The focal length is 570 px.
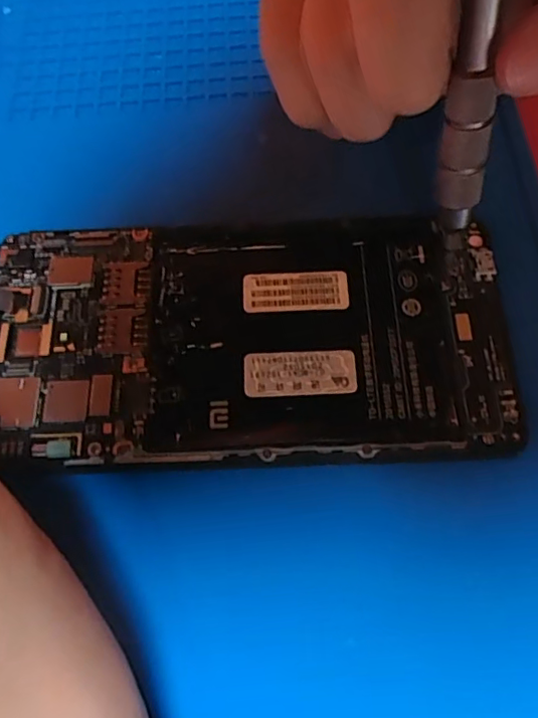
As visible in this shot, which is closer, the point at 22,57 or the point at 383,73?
the point at 383,73

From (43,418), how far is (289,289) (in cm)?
7.6

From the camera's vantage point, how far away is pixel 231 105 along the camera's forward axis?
0.20m

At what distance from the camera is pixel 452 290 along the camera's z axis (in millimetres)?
164

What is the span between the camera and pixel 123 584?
146 millimetres

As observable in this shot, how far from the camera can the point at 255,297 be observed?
0.17m

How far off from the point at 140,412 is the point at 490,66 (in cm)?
11.4

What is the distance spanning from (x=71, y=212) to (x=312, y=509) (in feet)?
0.39

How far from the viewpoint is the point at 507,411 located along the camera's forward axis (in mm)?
151

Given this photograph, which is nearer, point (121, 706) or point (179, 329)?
point (121, 706)

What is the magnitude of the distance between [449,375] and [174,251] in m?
0.09

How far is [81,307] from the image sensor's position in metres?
0.16

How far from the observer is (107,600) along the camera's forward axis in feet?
0.47

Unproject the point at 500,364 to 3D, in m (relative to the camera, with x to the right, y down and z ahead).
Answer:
(0.063, 0.001, 0.156)

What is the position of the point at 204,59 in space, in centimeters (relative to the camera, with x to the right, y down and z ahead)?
(-2.4, -11.1, 21.0)

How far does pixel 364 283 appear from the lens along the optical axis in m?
0.17

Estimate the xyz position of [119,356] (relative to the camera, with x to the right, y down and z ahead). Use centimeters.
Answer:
(-4.1, -0.1, 15.9)

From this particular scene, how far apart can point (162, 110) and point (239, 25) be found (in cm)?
4.9

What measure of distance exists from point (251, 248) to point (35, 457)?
0.08 m

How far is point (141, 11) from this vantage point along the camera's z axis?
22.1 cm

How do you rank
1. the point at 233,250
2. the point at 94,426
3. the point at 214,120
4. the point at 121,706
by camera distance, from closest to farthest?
the point at 121,706, the point at 94,426, the point at 233,250, the point at 214,120

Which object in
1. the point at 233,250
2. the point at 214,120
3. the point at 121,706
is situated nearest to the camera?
the point at 121,706
